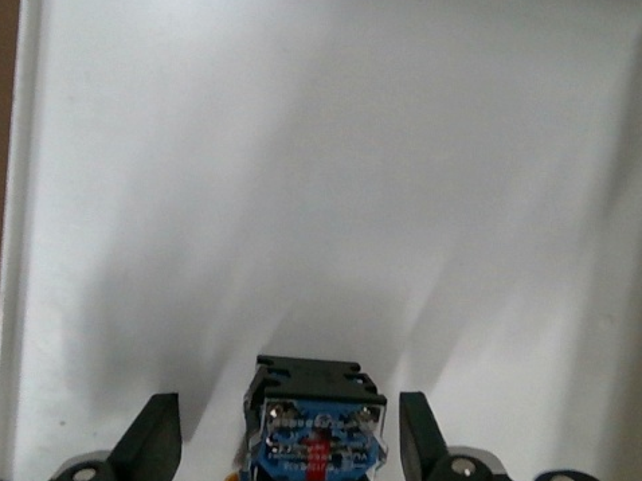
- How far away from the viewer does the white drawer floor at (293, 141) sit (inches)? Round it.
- 6 in
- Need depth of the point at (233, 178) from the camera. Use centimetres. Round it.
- 15 cm
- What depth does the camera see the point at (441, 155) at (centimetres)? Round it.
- 16 cm
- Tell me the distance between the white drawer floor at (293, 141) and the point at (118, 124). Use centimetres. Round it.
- 5 cm
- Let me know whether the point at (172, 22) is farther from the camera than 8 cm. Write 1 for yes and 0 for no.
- 1
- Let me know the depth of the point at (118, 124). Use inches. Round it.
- 6 in
